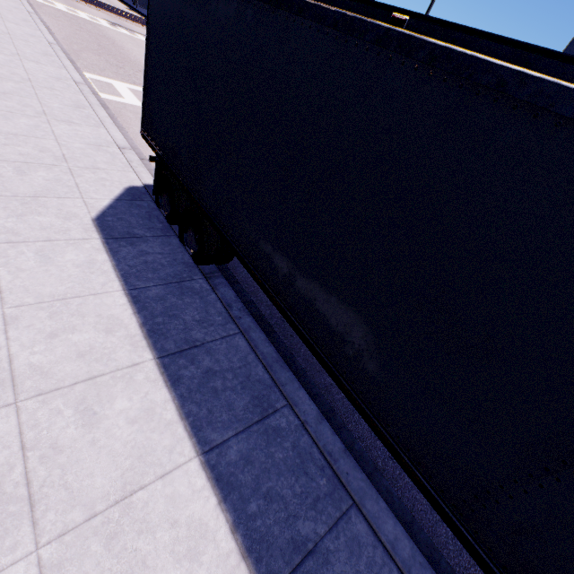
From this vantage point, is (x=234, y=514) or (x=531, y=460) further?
(x=234, y=514)

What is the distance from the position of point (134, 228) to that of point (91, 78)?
10.9 meters

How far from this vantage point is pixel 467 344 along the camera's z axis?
2.04 metres

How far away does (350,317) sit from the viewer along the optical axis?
2770 mm

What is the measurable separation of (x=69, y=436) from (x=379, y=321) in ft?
9.96

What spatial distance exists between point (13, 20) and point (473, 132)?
800 inches

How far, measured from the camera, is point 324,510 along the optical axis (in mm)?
2973

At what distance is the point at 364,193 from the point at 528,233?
3.84 ft

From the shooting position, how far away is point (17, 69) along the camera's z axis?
342 inches

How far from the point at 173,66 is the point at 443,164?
4.64m

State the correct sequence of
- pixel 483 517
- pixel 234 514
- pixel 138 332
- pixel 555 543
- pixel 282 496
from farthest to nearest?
pixel 138 332 → pixel 282 496 → pixel 234 514 → pixel 483 517 → pixel 555 543

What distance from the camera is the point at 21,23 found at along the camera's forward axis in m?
12.7

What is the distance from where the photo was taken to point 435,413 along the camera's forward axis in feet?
7.55

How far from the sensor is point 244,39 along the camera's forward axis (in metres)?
3.21

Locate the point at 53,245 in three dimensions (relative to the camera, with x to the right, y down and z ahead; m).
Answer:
(-3.45, -0.62, 4.24)

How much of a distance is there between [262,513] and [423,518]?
219cm

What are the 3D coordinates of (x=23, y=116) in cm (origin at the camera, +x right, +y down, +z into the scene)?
(-618, -401, 674)

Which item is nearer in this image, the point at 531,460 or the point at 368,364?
the point at 531,460

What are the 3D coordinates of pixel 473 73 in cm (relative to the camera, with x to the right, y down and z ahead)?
(114, -130, 175)

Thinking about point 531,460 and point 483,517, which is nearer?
point 531,460

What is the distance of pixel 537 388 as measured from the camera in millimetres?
1785

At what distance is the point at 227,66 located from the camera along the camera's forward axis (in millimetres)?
3518

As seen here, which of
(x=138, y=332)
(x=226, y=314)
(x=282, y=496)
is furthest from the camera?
(x=226, y=314)
